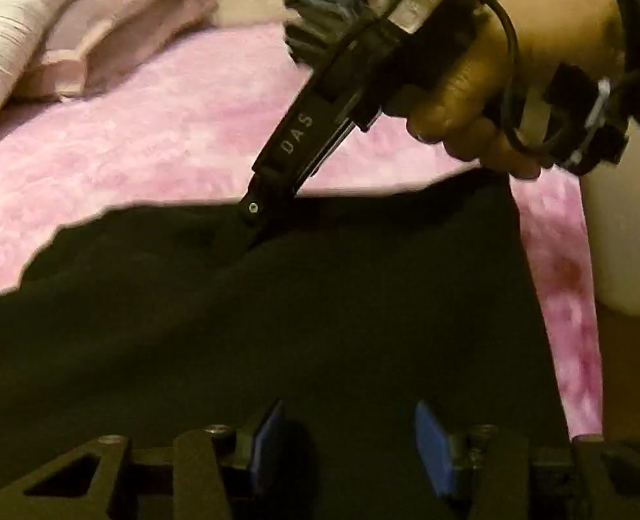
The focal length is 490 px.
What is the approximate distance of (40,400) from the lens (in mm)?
175

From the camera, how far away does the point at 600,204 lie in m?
0.851

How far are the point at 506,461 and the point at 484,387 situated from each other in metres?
0.085

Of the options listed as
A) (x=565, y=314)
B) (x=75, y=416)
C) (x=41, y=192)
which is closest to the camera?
(x=75, y=416)

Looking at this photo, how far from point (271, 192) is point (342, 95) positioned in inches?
2.19

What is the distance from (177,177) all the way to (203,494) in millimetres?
419

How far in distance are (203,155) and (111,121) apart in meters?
0.253

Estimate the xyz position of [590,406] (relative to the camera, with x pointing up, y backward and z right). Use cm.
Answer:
(-7.4, -21.4, 13.9)

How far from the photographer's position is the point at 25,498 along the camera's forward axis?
0.063 meters

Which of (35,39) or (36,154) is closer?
(36,154)

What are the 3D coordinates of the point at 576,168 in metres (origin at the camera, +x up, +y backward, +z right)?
(0.051, -0.232, 0.136)

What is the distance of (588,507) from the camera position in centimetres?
6.2

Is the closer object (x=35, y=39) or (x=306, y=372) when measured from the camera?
(x=306, y=372)

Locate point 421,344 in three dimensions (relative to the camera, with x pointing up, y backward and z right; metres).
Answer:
(-0.032, -0.178, 0.038)

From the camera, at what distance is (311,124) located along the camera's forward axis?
21.2cm

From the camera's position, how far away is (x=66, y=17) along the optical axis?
0.735m

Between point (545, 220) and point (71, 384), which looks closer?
point (71, 384)

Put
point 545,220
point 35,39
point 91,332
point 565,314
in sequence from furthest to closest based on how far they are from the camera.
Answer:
point 35,39 > point 545,220 > point 565,314 > point 91,332

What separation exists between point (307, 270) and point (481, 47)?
0.137 metres

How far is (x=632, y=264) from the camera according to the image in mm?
860

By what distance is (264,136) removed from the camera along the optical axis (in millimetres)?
505

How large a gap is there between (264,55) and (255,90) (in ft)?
0.644

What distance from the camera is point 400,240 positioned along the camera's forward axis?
222mm
